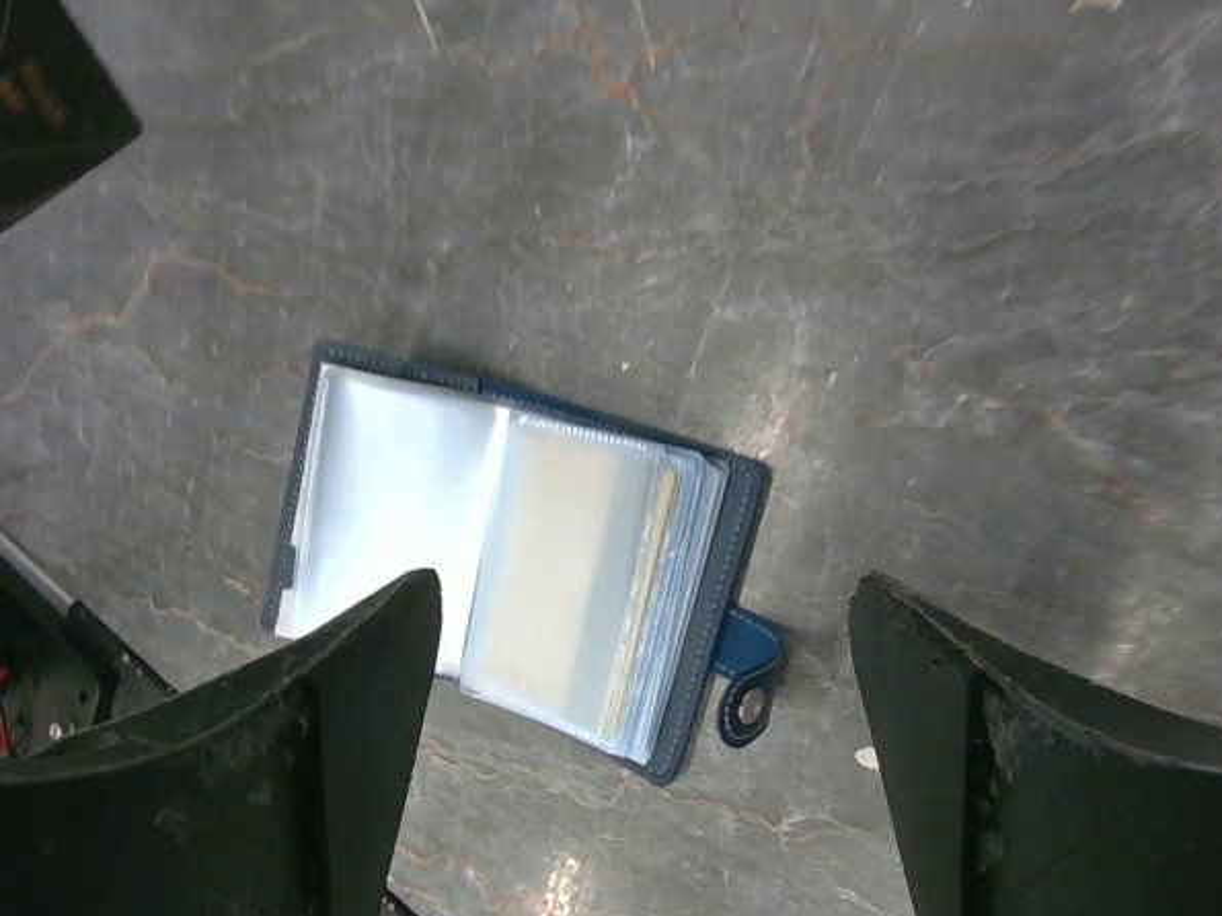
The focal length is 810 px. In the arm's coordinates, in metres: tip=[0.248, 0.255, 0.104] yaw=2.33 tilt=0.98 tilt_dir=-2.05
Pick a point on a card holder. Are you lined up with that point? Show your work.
Card holder: pixel (728, 641)
Spot straight below the gripper: (786, 560)
Gap right in the image ≈ -0.018 m
Gap up in the image ≈ -0.025 m
Image right, in the arm's axes = (cos(yaw), sin(yaw)) = (cos(2.33), sin(2.33)) = (-0.688, 0.725)
Image up, in the arm's axes = (-sin(yaw), cos(yaw)) = (-0.725, -0.688)
Move = gap right × image right + gap up × image up = -0.018 × (-0.688, 0.725) + (-0.025) × (-0.725, -0.688) = (0.031, 0.004) m
Target = tip + move = (0.248, 0.255) + (0.031, 0.004) = (0.279, 0.259) m
Length of the move = √(0.031² + 0.004²) = 0.031 m
Lined up (within 0.02 m)? 0.031 ≥ 0.02, so no
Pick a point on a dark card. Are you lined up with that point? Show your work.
Dark card: pixel (66, 118)
Spot straight below the gripper: (786, 560)
Gap right in the image ≈ -0.117 m
Gap up in the image ≈ 0.100 m
Image right, in the arm's axes = (cos(yaw), sin(yaw)) = (cos(2.33), sin(2.33)) = (-0.688, 0.725)
Image up, in the arm's axes = (-sin(yaw), cos(yaw)) = (-0.725, -0.688)
Move = gap right × image right + gap up × image up = -0.117 × (-0.688, 0.725) + 0.100 × (-0.725, -0.688) = (0.008, -0.154) m
Target = tip + move = (0.248, 0.255) + (0.008, -0.154) = (0.256, 0.101) m
Length of the move = √(0.008² + (-0.154)²) = 0.154 m
Lined up (within 0.02 m)? 0.154 ≥ 0.02, so no
